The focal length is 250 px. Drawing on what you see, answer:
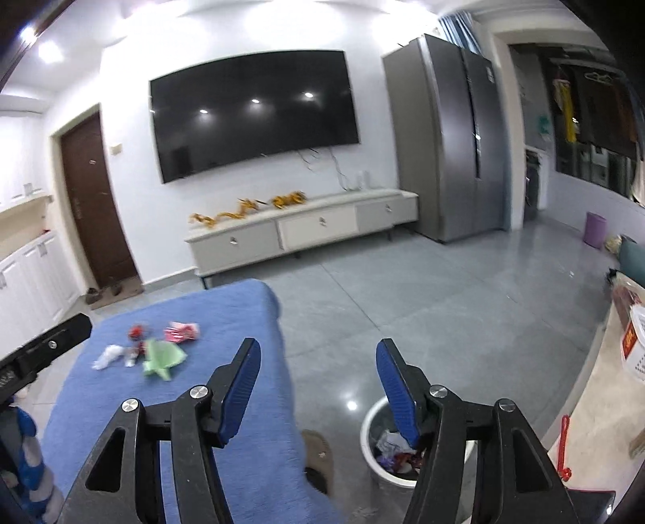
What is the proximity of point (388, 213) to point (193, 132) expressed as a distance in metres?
1.605

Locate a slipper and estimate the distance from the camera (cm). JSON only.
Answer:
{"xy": [318, 452], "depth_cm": 57.0}

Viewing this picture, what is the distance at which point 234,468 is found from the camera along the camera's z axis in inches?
8.70

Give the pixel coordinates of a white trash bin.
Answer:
(376, 439)

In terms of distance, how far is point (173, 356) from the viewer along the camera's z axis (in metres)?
0.378

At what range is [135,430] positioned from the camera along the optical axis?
0.166ft

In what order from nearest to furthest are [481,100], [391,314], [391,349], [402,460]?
[391,349] → [402,460] → [391,314] → [481,100]

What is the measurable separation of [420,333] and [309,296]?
25.90 inches

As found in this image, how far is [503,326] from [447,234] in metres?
1.023

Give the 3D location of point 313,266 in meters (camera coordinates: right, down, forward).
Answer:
(-0.039, -0.102, 1.743)

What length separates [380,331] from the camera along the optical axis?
1076mm

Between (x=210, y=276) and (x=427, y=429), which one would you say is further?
(x=210, y=276)

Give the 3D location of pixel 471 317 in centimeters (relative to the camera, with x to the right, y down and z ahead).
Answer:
(74.0, 18.0, 103.1)

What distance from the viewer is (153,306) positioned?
0.594 m

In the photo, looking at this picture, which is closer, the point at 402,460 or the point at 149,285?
the point at 402,460

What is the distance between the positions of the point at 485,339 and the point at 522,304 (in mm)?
426

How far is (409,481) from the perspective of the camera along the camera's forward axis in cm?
31.2

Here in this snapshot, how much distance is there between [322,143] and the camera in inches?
66.12

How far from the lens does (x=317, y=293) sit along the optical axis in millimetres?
1435
